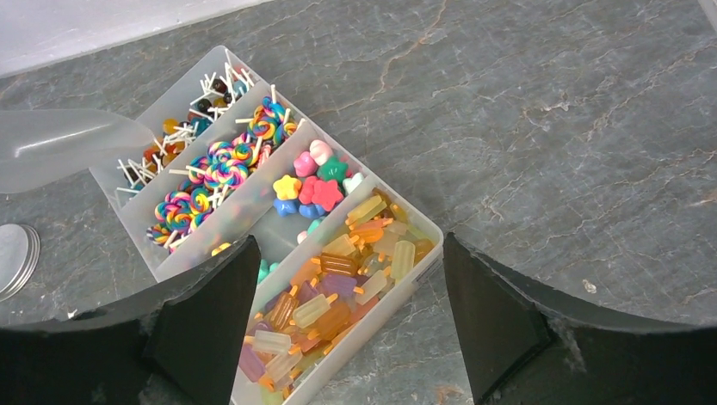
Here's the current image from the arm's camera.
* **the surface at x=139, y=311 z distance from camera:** 0.074 m
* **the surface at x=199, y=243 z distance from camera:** 0.302 m
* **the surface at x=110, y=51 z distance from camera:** 0.492 m
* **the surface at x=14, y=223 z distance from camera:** 0.417 m
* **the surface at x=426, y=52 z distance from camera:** 0.365 m
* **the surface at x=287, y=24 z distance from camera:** 0.426 m
